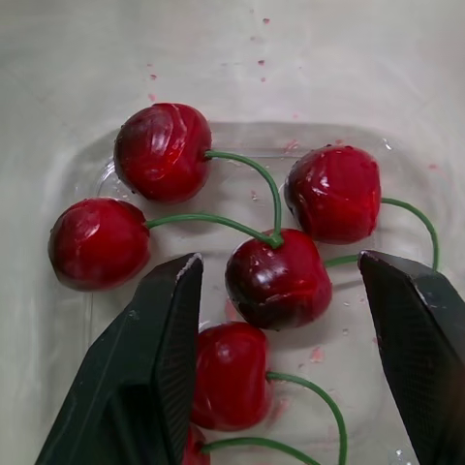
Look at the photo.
Q: For my lab report, what is the width of the red cherry near [332, 191]?
A: 0.030 m.
Q: How far is the red cherry near [332, 191] from me, looking through this camera?
A: 0.113 m.
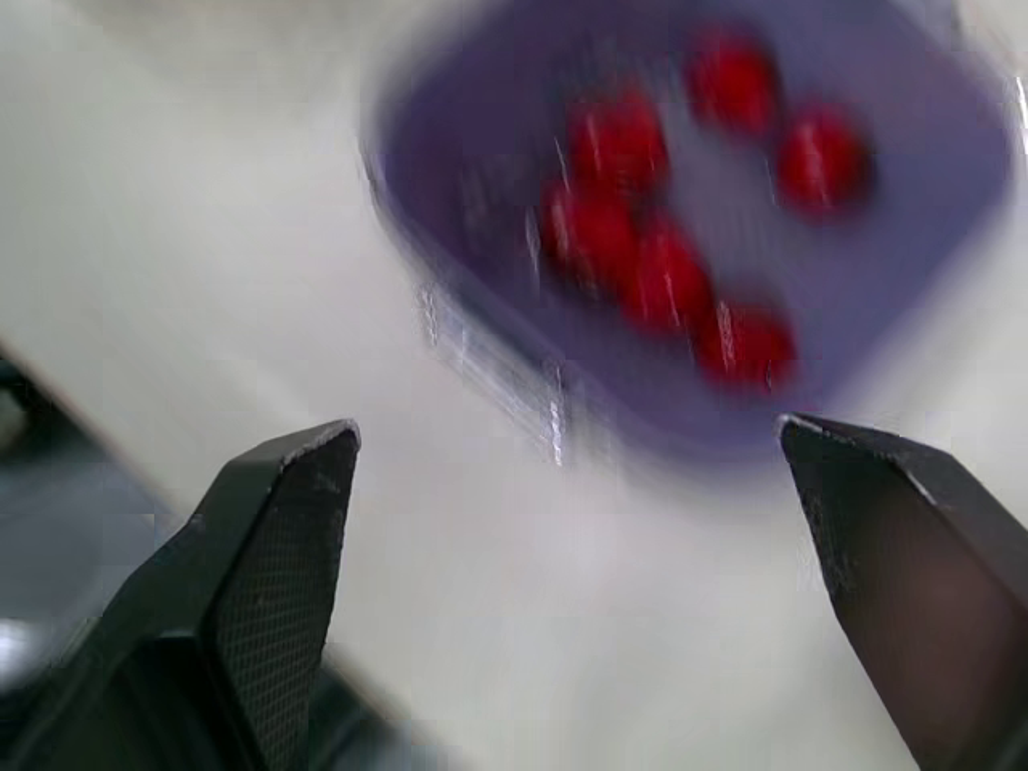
Q: For my lab report, what is the width of the cherry near [733, 84]?
A: 0.030 m.
Q: How far is the cherry near [733, 84] from me, looking through this camera?
A: 0.205 m.
